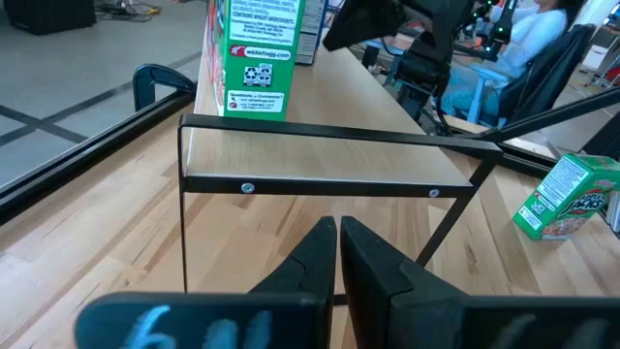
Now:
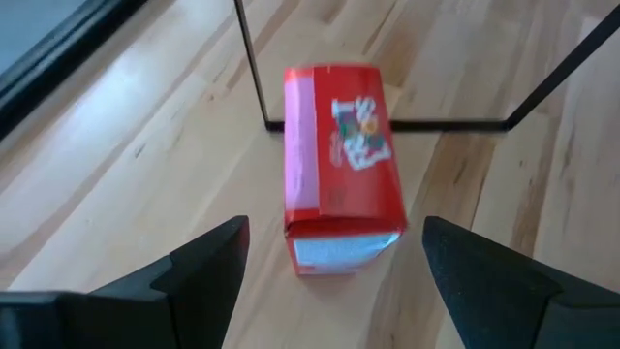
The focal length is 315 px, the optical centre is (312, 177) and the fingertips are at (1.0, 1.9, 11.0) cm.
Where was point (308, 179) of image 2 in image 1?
out of view
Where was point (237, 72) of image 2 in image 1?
[158, 252]
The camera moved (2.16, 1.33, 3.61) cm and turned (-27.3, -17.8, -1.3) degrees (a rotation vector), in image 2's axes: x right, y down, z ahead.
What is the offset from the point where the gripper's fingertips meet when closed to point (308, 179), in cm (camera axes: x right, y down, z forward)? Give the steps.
In image 1: out of view, so can't triangulate
Estimated depth: about 10.7 cm
Right of the camera = (x - centre x) * depth / focal length = (308 - 312) * 10.7 / 315 = -0.1 cm
Down from the camera = (y - centre y) * depth / focal length = (179 - 177) * 10.7 / 315 = 0.1 cm
From the fingertips = (right, down, depth) - fingertips = (-0.1, 0.1, 10.7) - (1.0, 1.9, 11.0) = (-1.1, -1.8, -0.3) cm
Would the fingertips close on that exact spot? no
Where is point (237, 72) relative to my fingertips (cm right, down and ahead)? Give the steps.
In image 1: (158, 252)
Lens distortion: small
With the camera's turn undone = (158, 252) rotated by (27.3, 17.8, 1.3) degrees = (267, 96)
Disparity in x = 267 - 237 = 30 px
Pixels from centre = 267 - 312 = -45 px
Depth = (focal length * move right - pixels from centre * move ahead) / disparity = (315 * 2.16 - (-45) * 3.61) / 30 = (680.4 - (-162.45)) / 30 = 842.85 / 30 = 28.1 cm
Right of the camera = (x - centre x) * depth / focal length = (237 - 312) * 28.1 / 315 = -6.7 cm
Down from the camera = (y - centre y) * depth / focal length = (72 - 177) * 28.1 / 315 = -9.4 cm
From the fingertips = (right, down, depth) - fingertips = (-6.7, -9.4, 28.1) - (1.0, 1.9, 11.0) = (-7.7, -11.3, 17.1) cm
Would the fingertips close on that exact spot? no
